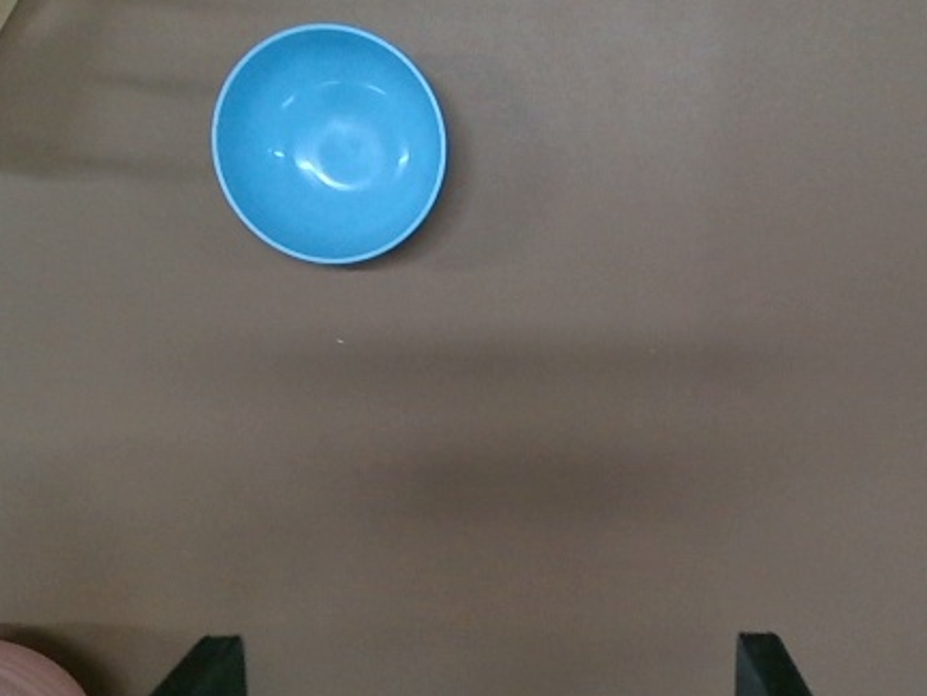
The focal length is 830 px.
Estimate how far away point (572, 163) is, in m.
0.529
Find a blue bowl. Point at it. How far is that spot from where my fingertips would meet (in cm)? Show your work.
Where the fingertips would meet: pixel (494, 650), depth ~ 16.4 cm
Blue bowl: pixel (328, 125), depth ~ 51.3 cm
Forward = object depth - fingertip depth = 51.3 - 16.4 = 34.9 cm
Right of the fingertips ~ -12.5 cm
Down from the fingertips ~ -19.3 cm
Straight-line distance = sqrt(forward**2 + right**2 + down**2) = sqrt(34.9**2 + (-12.5)**2 + (-19.3)**2) = 41.8 cm
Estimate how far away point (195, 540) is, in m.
0.576
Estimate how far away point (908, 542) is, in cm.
57.9
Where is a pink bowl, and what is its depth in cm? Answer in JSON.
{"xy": [9, 671], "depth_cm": 53.9}
